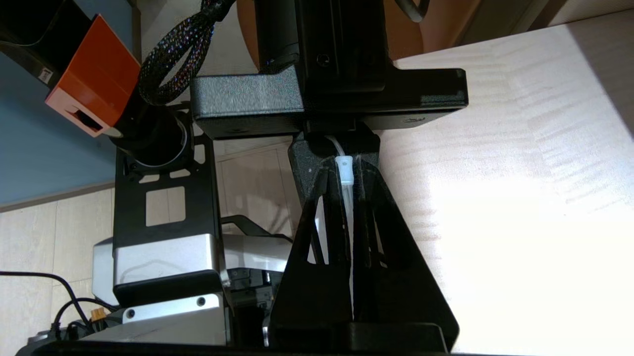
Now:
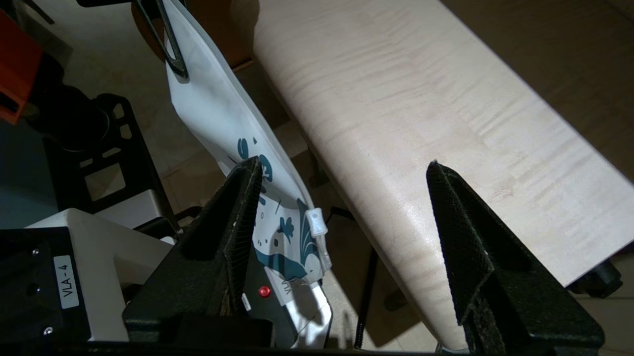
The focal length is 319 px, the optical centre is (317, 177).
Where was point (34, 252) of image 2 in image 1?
out of view
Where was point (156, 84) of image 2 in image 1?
[236, 60]
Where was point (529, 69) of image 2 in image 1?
out of view
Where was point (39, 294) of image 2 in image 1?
out of view
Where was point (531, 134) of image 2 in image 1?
out of view
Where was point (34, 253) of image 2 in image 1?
out of view
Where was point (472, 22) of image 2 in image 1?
out of view
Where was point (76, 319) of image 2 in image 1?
out of view
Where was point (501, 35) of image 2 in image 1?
out of view
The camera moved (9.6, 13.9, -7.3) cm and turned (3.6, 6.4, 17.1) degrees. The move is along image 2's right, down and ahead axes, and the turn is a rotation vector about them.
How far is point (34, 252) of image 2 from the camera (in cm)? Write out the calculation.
In image 1: out of view, so can't triangulate
Depth by eye ~ 23.0 cm
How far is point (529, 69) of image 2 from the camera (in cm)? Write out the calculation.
In image 1: out of view, so can't triangulate
Depth by eye ~ 32.6 cm
